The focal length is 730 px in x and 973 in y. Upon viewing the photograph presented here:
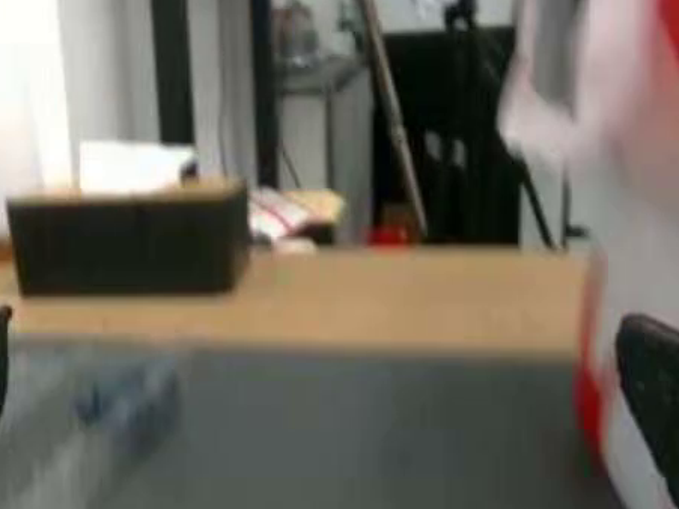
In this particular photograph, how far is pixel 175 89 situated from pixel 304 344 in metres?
0.472

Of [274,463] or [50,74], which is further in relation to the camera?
[50,74]

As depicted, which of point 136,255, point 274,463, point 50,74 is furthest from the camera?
point 50,74

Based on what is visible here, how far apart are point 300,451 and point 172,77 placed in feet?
2.012

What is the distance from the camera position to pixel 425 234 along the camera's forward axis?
279.4 centimetres

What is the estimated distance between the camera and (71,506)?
0.395 meters

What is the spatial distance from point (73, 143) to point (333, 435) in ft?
1.792

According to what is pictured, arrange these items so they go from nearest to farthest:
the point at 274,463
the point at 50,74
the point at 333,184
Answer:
the point at 274,463 < the point at 50,74 < the point at 333,184

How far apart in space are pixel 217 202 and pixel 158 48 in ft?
1.112

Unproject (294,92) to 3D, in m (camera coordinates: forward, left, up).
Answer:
(1.861, 0.122, 0.304)

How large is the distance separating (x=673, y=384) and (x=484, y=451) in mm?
346

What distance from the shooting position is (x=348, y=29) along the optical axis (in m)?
2.773

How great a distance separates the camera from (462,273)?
741 millimetres

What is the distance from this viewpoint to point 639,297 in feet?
1.042

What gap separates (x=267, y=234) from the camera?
1.215m

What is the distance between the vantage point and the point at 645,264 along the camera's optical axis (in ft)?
1.021

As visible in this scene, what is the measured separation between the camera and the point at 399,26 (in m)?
2.842

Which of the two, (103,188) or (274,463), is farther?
(103,188)

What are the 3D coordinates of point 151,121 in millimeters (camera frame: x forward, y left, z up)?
(1073, 284, 148)

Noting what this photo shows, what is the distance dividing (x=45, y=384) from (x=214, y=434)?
157mm

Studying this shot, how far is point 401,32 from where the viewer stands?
283.5 cm

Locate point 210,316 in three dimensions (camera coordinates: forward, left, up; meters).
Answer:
(0.656, 0.120, -0.043)

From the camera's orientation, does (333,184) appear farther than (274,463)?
Yes
